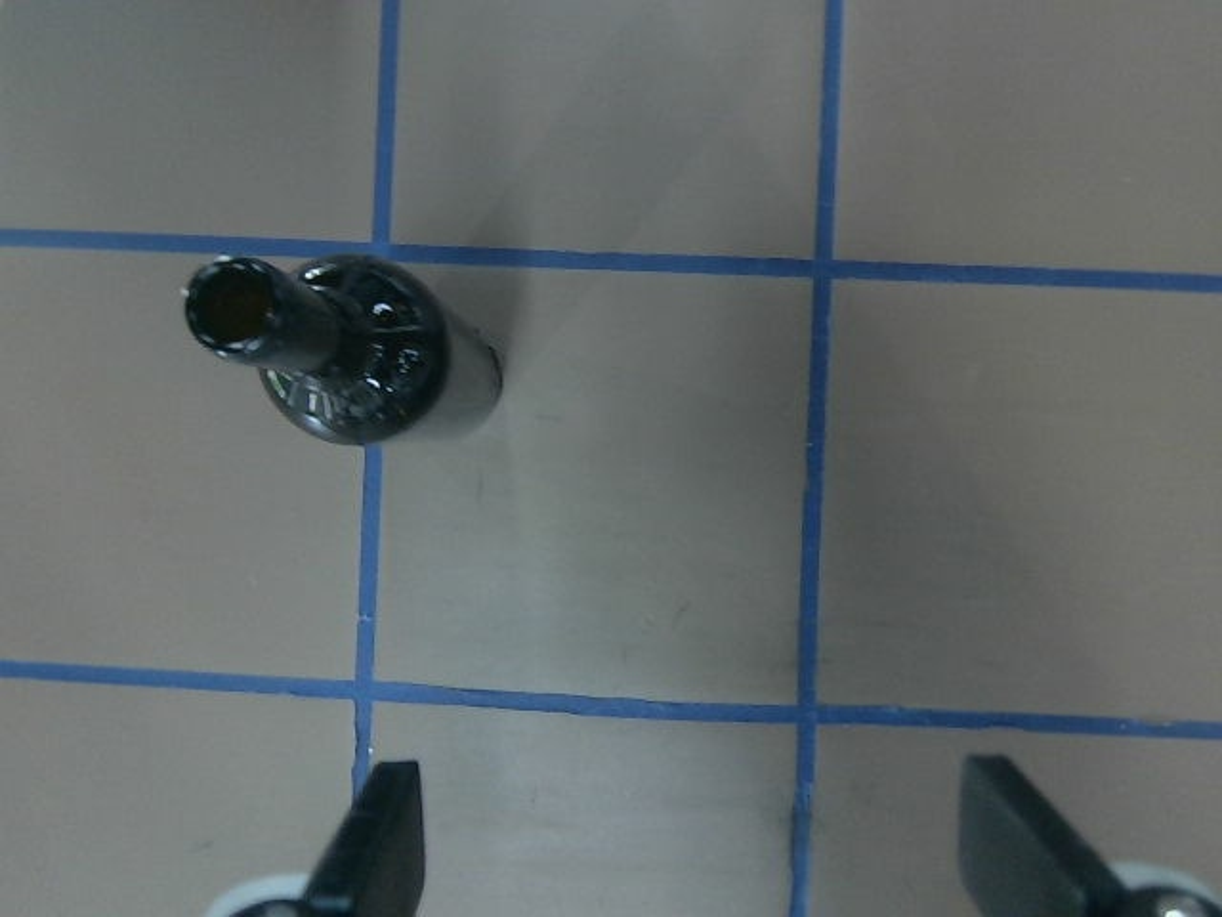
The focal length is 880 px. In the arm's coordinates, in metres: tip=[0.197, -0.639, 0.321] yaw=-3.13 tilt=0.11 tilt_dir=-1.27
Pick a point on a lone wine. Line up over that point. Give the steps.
Lone wine: at (373, 354)
Where the gripper would land: (659, 567)
Error right in the picture ≈ -0.102 m
Error up in the picture ≈ 0.096 m
Picture right, in the arm's axes = (cos(yaw), sin(yaw)) = (cos(-3.13), sin(-3.13)) = (-1.000, -0.012)
Picture up, in the arm's axes = (-sin(yaw), cos(yaw)) = (0.012, -1.000)
Move = error right · picture right + error up · picture up = -0.102 · (-1.000, -0.012) + 0.096 · (0.012, -1.000) = (0.103, -0.095) m
New position = tip + move = (0.197, -0.639) + (0.103, -0.095) = (0.300, -0.734) m
Distance to move = √(0.103² + (-0.095)²) = 0.140 m
Already lined up (within 0.02 m)? 0.140 ≥ 0.02, so no
